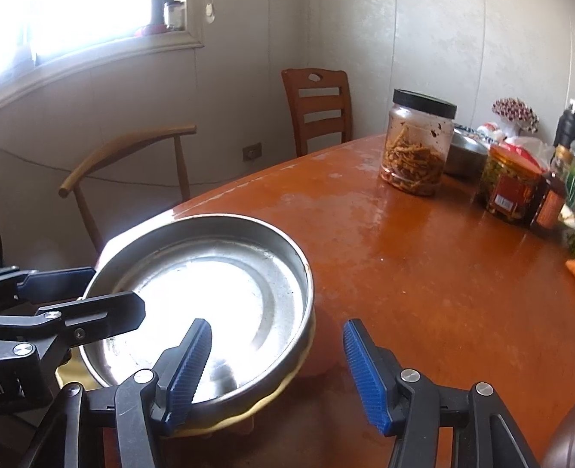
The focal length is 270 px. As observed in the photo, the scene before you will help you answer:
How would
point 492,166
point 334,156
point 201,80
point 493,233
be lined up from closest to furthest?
point 493,233 → point 492,166 → point 334,156 → point 201,80

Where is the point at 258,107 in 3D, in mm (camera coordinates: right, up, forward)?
(-131, 598, 1146)

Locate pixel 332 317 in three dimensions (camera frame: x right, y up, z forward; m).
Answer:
(0.032, -0.059, 0.181)

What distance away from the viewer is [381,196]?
33.4cm

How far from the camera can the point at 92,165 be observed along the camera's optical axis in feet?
1.942

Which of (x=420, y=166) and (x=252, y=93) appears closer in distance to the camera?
(x=420, y=166)

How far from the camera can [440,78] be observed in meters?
0.844

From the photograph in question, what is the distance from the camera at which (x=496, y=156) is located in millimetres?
298

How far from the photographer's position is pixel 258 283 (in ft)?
0.520

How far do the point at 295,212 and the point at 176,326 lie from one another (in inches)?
7.38

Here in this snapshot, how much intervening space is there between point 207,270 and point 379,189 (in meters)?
0.270

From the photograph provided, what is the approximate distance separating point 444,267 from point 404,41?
1143mm

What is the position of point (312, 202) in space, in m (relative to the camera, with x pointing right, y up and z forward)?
(0.029, 0.038, 0.312)

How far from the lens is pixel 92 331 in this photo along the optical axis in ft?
0.273

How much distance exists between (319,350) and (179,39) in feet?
3.388

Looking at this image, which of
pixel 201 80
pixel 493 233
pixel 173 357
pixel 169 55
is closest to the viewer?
pixel 173 357

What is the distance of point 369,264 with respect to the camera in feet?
0.747

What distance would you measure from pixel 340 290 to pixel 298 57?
1.378m

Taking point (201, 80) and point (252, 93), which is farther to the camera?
point (252, 93)

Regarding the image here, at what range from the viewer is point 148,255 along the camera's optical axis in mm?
175

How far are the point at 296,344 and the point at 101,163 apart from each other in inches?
31.86

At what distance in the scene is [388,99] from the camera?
1.061m

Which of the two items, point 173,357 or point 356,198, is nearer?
point 173,357
